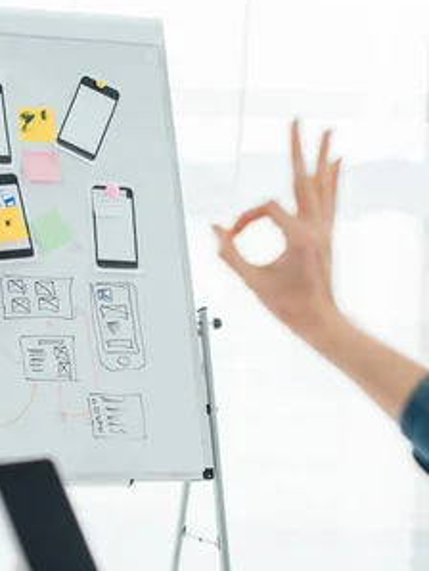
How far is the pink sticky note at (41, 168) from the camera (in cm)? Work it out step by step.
Edge pixels: (22, 166), (59, 166)
Actual size ≈ 7.7 cm
Size in the image = 59 - 22 = 37 px
Focal length ≈ 1320 px
Depth = focal length * actual size / size in the image = 1320 * 7.7 / 37 = 274.7 cm
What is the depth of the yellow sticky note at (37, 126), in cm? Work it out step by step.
Edge pixels: (18, 125), (55, 125)
Actual size ≈ 7.5 cm
Size in the image = 55 - 18 = 37 px
Depth = focal length * actual size / size in the image = 1320 * 7.5 / 37 = 267.6 cm
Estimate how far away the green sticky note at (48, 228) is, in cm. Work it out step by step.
Edge pixels: (41, 214), (58, 249)
Actual size ≈ 7.8 cm
Size in the image = sqrt((58 - 41)^2 + (249 - 214)^2) = 39 px
Depth = focal length * actual size / size in the image = 1320 * 7.8 / 39 = 264.0 cm
